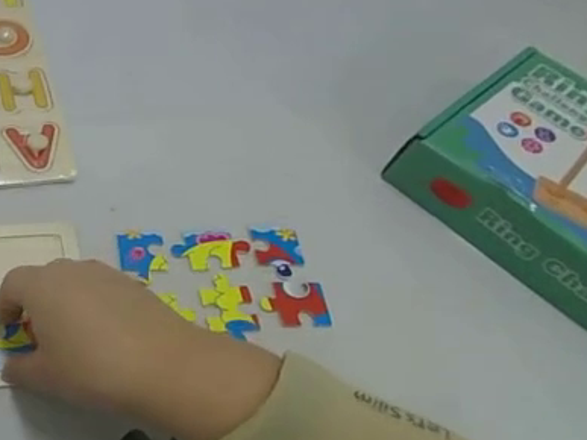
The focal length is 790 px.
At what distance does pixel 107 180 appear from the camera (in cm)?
51.1

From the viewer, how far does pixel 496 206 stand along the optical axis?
558mm

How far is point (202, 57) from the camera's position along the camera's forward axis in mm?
601

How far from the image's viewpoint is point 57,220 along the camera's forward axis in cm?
47.8

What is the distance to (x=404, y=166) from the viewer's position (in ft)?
1.879

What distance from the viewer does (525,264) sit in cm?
56.2

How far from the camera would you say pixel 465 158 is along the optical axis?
21.62 inches

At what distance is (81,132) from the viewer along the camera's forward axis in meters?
0.520
